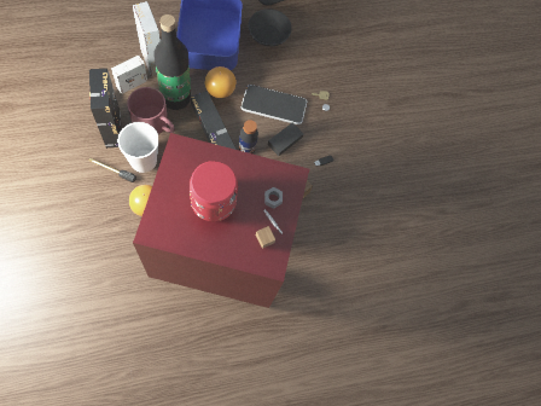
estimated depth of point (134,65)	1.4 m
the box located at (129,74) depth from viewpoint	1.4 m
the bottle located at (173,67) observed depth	1.2 m
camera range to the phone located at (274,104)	1.4 m
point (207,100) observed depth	1.4 m
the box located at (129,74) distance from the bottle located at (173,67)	0.2 m
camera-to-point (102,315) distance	1.2 m
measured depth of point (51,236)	1.3 m
